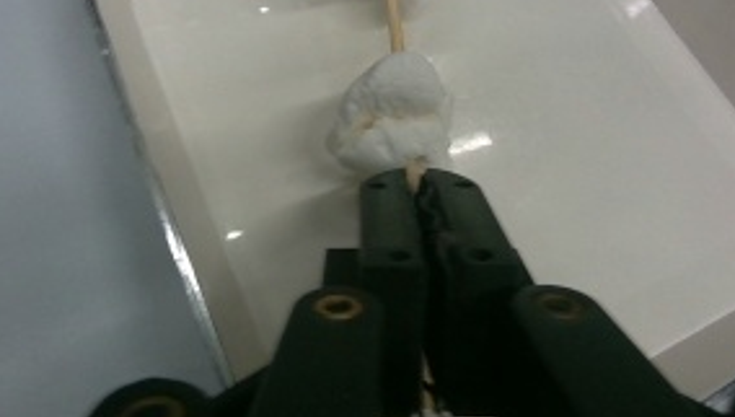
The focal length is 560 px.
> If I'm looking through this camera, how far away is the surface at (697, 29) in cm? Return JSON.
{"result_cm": 14.9}
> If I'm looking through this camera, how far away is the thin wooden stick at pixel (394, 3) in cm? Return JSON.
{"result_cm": 11.4}
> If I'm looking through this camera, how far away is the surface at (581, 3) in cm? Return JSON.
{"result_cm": 15.5}
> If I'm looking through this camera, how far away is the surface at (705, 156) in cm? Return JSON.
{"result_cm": 13.9}
